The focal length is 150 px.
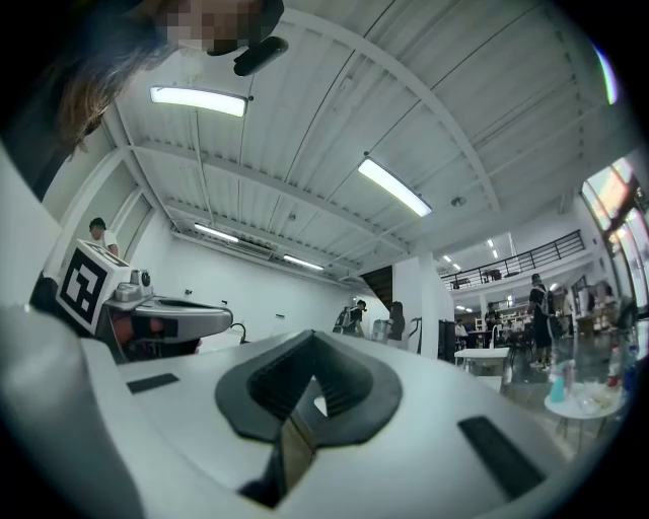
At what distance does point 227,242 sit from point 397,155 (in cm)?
432.3

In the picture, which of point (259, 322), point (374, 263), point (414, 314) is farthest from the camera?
point (259, 322)

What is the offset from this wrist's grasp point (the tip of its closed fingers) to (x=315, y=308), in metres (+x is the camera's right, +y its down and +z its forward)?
(-0.106, 1.650, 4.979)

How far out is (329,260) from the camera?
13.191 ft

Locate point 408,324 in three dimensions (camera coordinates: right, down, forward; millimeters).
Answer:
(1887, 1401, 2832)

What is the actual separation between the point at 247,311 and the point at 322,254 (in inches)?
109.23

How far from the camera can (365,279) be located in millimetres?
4619

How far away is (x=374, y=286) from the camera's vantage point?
14.763ft

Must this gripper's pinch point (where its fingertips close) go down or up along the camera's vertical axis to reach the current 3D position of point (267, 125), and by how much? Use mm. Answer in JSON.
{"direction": "up", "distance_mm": 1505}

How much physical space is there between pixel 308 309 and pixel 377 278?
2.454 meters

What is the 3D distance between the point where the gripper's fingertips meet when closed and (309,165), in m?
2.071

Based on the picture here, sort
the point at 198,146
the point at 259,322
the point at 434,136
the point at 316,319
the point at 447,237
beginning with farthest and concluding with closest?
the point at 316,319 > the point at 259,322 > the point at 447,237 > the point at 198,146 > the point at 434,136

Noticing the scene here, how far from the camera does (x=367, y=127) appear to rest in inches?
47.50

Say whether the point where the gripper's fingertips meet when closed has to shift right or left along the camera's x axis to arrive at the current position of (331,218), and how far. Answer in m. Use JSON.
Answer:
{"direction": "right", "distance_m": 0.221}

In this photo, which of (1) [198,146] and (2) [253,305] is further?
(2) [253,305]

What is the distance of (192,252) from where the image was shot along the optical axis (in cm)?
378.3

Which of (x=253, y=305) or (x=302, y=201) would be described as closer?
(x=302, y=201)

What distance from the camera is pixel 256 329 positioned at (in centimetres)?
413.9

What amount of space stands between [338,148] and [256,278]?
4.133 metres

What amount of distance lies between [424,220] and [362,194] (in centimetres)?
121.6

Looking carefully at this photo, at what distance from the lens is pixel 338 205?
237.2cm

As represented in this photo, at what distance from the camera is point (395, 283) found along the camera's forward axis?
3313mm

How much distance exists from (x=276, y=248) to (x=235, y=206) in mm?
1791

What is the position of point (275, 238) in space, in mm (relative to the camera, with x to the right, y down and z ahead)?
(-1038, -480, 3528)

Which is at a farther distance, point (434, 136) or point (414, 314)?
point (414, 314)

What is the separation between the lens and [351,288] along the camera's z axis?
5.659 m

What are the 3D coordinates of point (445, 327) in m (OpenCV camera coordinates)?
(2.540, 1.387, 2.401)
